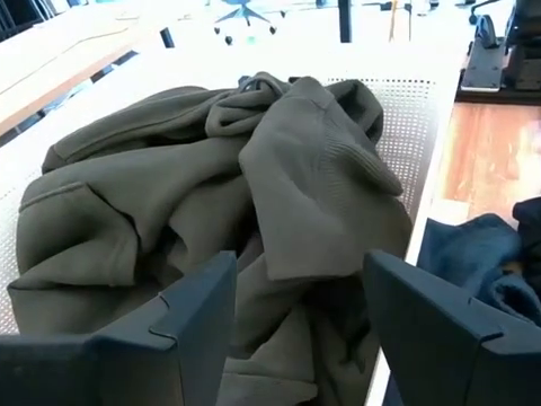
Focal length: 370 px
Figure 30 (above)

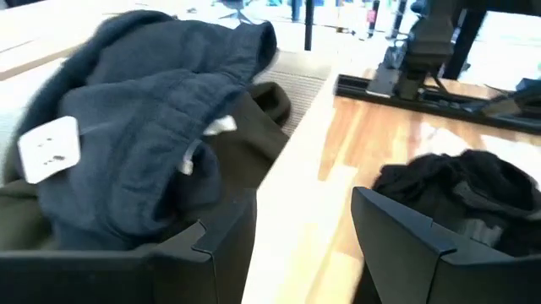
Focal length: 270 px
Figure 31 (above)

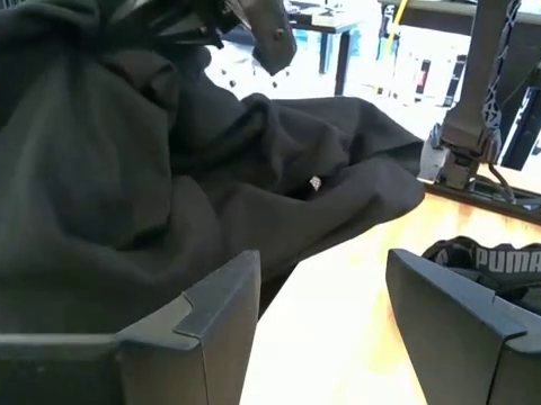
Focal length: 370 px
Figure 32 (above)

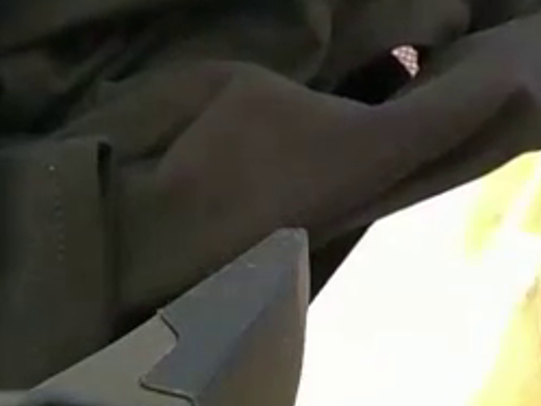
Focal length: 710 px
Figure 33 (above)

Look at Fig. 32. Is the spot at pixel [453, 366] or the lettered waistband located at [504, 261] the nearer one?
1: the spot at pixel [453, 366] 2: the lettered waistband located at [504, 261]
1
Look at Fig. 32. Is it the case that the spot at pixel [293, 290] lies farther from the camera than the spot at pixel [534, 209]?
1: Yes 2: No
2
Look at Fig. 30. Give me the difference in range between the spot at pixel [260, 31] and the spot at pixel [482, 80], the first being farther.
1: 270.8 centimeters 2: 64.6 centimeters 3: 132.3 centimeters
1
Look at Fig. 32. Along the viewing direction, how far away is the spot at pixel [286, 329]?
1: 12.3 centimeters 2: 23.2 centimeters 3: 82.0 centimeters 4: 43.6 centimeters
4
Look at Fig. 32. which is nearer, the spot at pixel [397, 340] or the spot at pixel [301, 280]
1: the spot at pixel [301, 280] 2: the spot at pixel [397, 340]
2
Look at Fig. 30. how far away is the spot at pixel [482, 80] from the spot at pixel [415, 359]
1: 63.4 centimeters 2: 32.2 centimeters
1
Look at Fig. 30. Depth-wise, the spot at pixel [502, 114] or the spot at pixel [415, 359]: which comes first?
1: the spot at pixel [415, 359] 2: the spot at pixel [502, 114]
1
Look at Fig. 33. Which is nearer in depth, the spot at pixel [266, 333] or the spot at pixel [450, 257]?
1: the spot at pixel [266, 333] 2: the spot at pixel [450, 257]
1
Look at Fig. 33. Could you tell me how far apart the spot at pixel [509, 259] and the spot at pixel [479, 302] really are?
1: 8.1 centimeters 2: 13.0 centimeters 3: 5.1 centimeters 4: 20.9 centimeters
3
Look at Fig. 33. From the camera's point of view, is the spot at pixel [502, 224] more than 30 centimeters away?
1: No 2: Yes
2
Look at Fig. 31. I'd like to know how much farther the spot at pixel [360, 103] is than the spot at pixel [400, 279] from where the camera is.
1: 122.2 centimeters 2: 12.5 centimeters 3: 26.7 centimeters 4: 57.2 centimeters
4
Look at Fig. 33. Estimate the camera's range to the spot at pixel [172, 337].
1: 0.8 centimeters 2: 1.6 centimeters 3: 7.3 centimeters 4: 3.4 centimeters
3
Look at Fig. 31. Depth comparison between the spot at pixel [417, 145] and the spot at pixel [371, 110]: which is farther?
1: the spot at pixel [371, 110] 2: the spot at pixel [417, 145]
1
